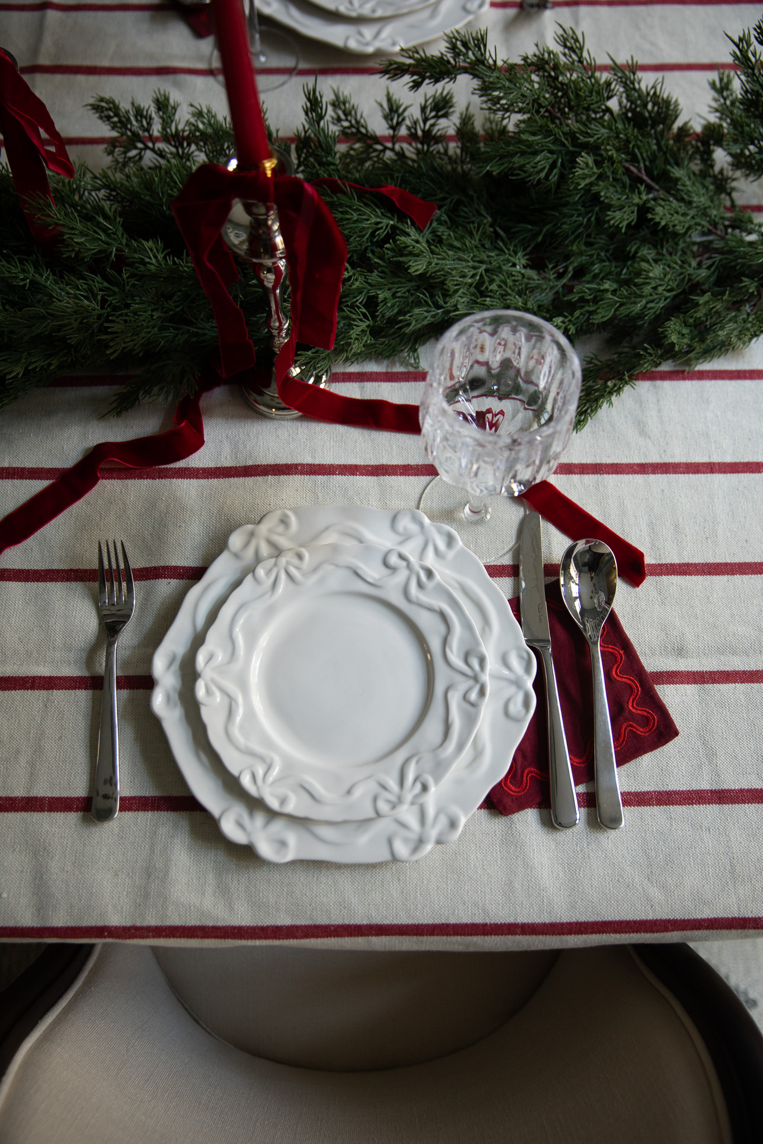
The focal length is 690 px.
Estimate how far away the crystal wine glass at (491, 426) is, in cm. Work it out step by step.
Endpoints: (519, 311), (464, 543)
Real span ≈ 20.9 cm
Span in the image = √((519 - 464)² + (543 - 311)²) = 238 px
Distance = focal length · real span / span in the image = 690 · 20.9 / 238 = 60.6 cm
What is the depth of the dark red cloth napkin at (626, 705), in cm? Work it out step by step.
Endpoints: (558, 580), (495, 808)
Real span ≈ 19.5 cm
Span in the image = √((558 - 495)² + (808 - 580)²) = 237 px
Distance = focal length · real span / span in the image = 690 · 19.5 / 237 = 56.8 cm
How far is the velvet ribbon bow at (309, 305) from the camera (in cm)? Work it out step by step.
Endpoints: (200, 167), (418, 432)
Real span ≈ 27.2 cm
Span in the image = √((418 - 200)² + (432 - 167)²) = 343 px
Distance = focal length · real span / span in the image = 690 · 27.2 / 343 = 54.7 cm
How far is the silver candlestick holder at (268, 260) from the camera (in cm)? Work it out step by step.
Endpoints: (249, 199), (276, 418)
Real span ≈ 16.7 cm
Span in the image = √((276 - 249)² + (418 - 199)²) = 221 px
Distance = focal length · real span / span in the image = 690 · 16.7 / 221 = 52.1 cm
